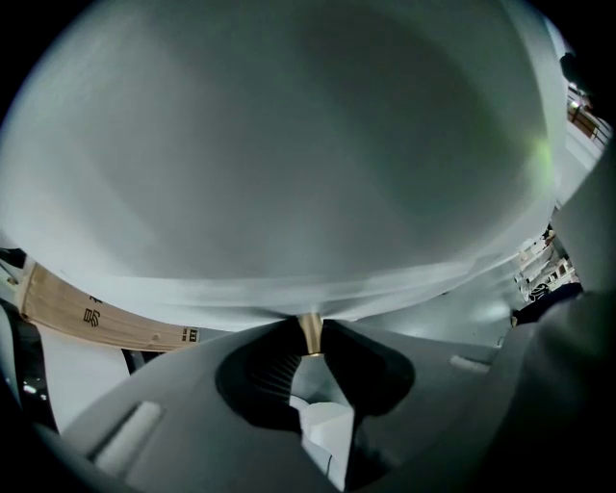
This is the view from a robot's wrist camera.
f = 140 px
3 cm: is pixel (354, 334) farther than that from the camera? yep
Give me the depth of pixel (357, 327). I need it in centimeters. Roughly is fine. 8 cm
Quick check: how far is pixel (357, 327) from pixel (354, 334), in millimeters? 8 mm
